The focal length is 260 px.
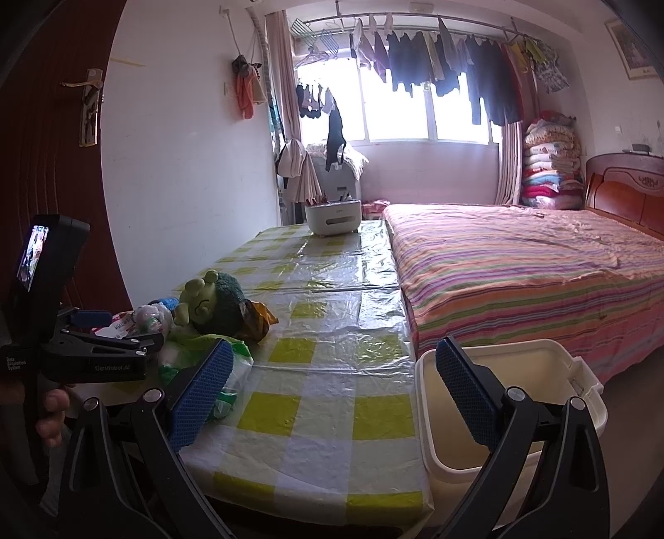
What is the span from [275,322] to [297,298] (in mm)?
97

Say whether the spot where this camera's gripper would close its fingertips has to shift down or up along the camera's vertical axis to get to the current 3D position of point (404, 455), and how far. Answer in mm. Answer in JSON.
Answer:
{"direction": "down", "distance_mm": 116}

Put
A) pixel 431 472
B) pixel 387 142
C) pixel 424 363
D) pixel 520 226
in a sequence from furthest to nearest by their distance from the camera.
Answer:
1. pixel 387 142
2. pixel 520 226
3. pixel 424 363
4. pixel 431 472

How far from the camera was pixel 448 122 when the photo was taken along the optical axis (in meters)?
2.40

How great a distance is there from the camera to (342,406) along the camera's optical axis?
0.23 m

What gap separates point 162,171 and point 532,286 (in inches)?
44.84

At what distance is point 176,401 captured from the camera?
0.07 metres

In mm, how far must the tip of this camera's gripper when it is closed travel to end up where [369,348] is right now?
203

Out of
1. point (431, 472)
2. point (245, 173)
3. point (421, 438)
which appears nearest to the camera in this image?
point (431, 472)

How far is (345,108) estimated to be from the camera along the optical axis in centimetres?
249.0

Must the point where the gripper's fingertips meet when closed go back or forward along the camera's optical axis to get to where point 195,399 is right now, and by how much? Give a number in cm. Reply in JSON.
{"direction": "back", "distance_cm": 5.4}

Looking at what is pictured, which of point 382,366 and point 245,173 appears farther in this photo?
point 245,173

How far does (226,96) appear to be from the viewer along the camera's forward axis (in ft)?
3.46

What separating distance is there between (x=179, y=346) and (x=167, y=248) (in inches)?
26.57

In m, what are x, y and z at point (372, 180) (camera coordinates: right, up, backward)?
(0.448, 1.035, -2.750)

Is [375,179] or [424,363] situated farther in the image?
[375,179]

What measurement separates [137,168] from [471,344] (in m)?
1.04

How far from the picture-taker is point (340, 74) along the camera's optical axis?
7.575 feet

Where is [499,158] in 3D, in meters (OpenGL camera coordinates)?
(1.943, 1.328, -2.302)

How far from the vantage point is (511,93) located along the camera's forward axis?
1.57m

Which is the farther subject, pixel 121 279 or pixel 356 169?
pixel 356 169

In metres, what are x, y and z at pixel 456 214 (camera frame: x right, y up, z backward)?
(0.618, 0.291, -1.160)

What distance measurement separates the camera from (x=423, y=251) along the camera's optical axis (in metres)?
0.68

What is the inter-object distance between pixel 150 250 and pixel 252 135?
1.07 metres

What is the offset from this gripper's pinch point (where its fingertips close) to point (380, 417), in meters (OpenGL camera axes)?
(0.043, -0.101, -0.081)

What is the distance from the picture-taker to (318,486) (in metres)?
0.14

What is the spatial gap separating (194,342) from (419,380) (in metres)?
0.27
